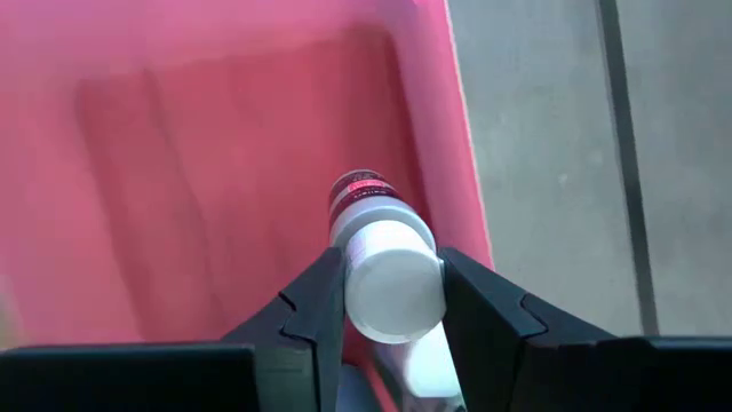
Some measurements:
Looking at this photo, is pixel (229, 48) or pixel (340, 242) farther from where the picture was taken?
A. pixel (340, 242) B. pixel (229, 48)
B
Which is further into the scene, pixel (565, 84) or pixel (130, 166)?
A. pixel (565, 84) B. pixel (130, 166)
A
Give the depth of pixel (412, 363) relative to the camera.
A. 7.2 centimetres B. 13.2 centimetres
B
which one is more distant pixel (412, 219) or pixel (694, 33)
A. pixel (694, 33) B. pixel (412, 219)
A
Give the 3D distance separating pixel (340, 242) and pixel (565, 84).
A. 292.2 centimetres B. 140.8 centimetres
B
